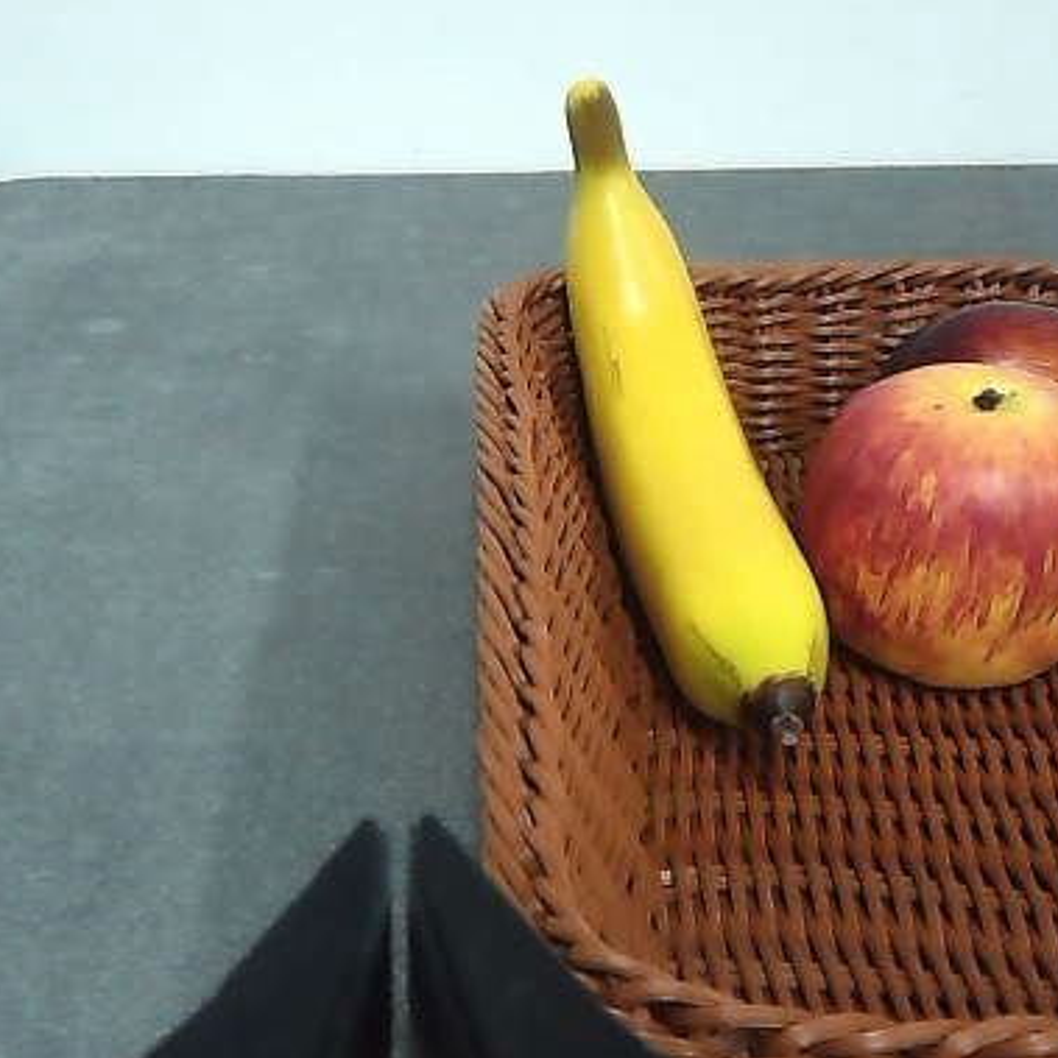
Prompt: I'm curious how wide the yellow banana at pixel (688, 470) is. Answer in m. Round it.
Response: 0.04 m

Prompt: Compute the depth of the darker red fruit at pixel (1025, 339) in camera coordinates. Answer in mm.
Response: 329 mm

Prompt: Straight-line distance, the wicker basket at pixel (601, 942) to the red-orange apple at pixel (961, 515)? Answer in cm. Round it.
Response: 14 cm

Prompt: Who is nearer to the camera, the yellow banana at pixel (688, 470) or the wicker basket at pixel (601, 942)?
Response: the wicker basket

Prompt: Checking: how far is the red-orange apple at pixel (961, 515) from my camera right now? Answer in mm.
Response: 275 mm

